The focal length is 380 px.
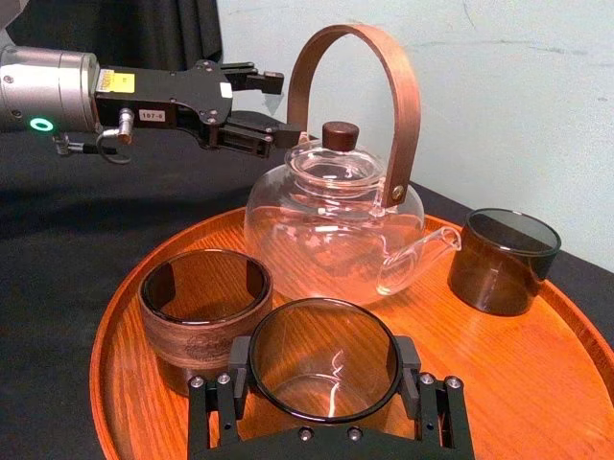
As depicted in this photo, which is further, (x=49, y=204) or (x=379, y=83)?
(x=379, y=83)

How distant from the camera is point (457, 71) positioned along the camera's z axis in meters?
0.447

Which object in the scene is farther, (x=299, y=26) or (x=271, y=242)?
(x=299, y=26)

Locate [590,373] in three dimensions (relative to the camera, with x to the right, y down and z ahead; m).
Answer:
(0.183, 0.089, 0.243)

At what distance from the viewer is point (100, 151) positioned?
0.938 feet

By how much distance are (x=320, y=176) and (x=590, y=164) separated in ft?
0.925

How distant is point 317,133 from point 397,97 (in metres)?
0.496

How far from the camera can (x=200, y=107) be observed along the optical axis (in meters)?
0.289

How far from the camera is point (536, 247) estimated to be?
28.5 centimetres

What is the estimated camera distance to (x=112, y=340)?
24.3 cm

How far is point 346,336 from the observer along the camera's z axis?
19.1cm

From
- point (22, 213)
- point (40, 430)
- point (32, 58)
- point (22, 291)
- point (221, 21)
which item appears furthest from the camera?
point (221, 21)

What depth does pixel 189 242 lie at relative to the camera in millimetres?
349

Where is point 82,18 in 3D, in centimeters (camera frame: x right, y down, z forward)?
(-51.4, -49.3, 84.8)

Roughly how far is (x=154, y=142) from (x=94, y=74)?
1.226 feet

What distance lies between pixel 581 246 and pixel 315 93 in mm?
477

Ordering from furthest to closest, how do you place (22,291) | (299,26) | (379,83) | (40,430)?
(299,26), (379,83), (22,291), (40,430)

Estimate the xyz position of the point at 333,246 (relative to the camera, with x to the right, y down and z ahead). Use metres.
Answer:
(0.016, 0.007, 0.252)

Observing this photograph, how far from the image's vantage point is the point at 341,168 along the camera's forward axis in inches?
10.50

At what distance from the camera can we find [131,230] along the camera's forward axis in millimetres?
380

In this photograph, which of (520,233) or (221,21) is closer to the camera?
(520,233)

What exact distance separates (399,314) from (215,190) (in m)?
0.290

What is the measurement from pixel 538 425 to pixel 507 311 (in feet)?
0.300
